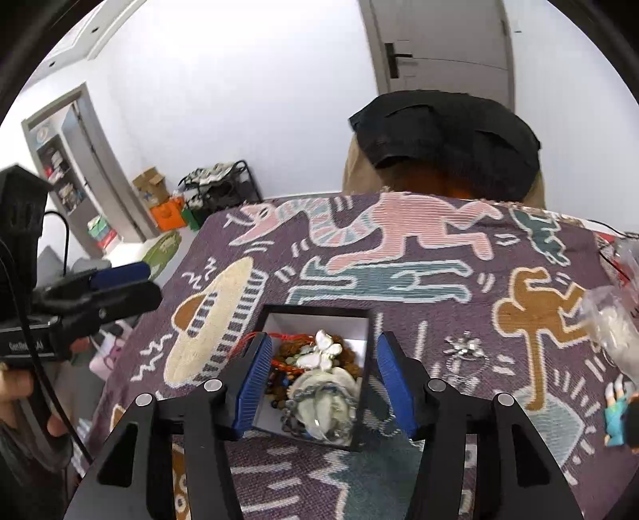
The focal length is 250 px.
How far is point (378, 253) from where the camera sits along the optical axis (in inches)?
12.94

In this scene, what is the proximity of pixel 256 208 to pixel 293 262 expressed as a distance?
169 mm

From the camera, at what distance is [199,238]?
1.473ft

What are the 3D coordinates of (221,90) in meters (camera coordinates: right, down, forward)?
(-0.708, -1.290, 1.250)

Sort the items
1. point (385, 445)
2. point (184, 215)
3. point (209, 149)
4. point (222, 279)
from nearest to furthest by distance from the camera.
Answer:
point (385, 445) < point (222, 279) < point (209, 149) < point (184, 215)

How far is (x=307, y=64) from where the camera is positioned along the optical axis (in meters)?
1.075

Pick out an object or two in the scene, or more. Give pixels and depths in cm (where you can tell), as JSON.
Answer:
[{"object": "black jewelry box", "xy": [361, 320], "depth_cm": 21.0}, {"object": "patterned cloth", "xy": [399, 248], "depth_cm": 32.6}, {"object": "small figurine", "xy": [616, 412]}, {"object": "butterfly brooch", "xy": [321, 353], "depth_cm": 21.5}]

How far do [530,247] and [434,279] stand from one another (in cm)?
17.7

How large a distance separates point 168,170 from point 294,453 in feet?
8.144

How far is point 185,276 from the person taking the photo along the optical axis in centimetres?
38.6

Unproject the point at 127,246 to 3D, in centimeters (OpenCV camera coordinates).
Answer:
(-251.2, -37.0, 241.1)

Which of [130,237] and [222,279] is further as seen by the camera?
[130,237]

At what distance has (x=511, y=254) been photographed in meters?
0.271

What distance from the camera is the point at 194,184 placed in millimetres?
1653

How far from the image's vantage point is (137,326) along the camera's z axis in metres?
0.311

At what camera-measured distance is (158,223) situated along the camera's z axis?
7.269 ft

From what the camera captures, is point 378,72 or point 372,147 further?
point 378,72

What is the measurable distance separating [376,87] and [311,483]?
5.393 feet
